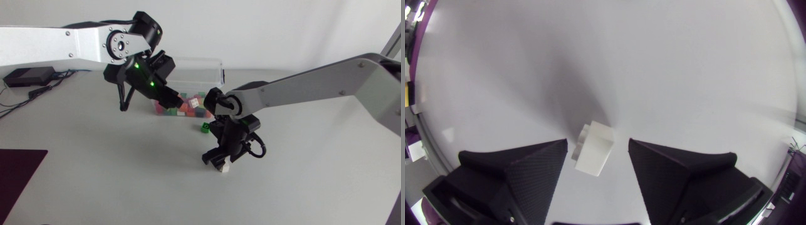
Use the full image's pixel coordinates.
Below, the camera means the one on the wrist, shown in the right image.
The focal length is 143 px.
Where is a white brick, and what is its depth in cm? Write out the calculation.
Pixel: (594, 150)
Opposite edges: (576, 142), (609, 153)
Span in pixels = sqrt((609 - 576)^2 + (153 - 142)^2) = 35 px
Actual span: about 2.5 cm
Distance from the camera = focal length * actual span / span in pixels = 143 * 2.5 / 35 = 10.2 cm
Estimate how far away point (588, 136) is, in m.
0.09
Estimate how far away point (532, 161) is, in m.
0.06
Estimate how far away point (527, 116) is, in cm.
12.5
